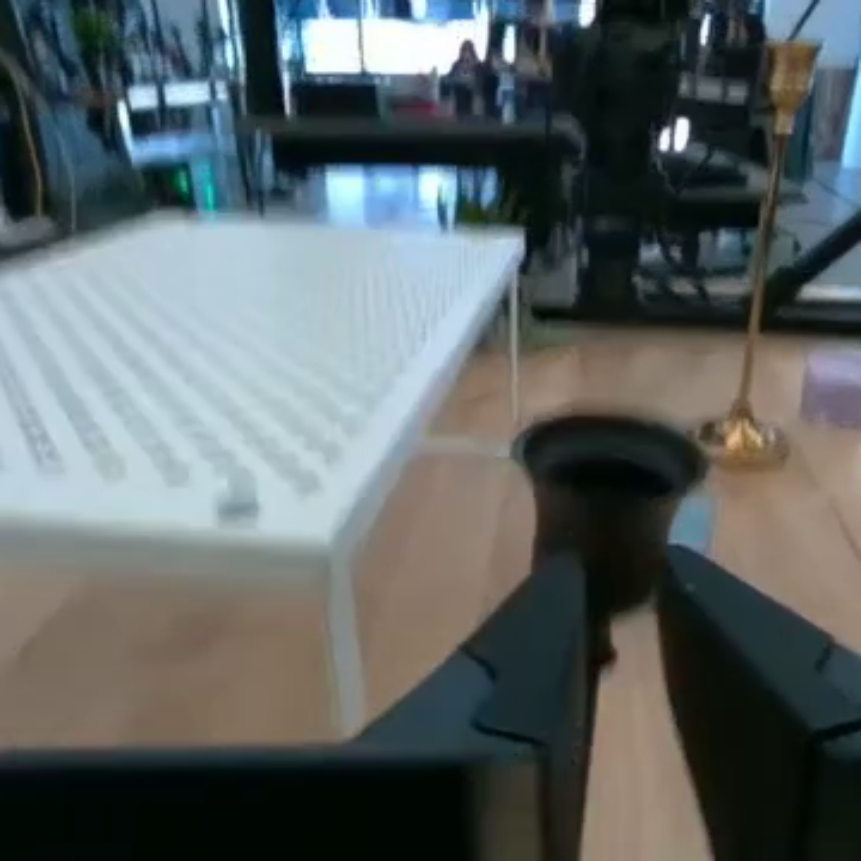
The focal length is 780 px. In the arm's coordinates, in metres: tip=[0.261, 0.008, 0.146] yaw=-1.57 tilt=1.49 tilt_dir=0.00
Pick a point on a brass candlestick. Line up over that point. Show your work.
Brass candlestick: at (742, 443)
Spot straight below the gripper: below the image
Gap right in the image ≈ 0.123 m
Gap up in the image ≈ 0.358 m
Image right, in the arm's axes = (cos(yaw), sin(yaw)) = (cos(-1.57), sin(-1.57)) = (0.001, -1.000)
Image up, in the arm's axes = (-sin(yaw), cos(yaw)) = (1.000, 0.001)
Move = gap right × image right + gap up × image up = 0.123 × (0.001, -1.000) + 0.358 × (1.000, 0.001) = (0.358, -0.123) m
New position = tip + move = (0.261, 0.008) + (0.358, -0.123) = (0.619, -0.115) m
Distance to move = √(0.358² + (-0.123)²) = 0.379 m
Lined up before moving (within 0.02 m)? 0.379 ≥ 0.02, so no
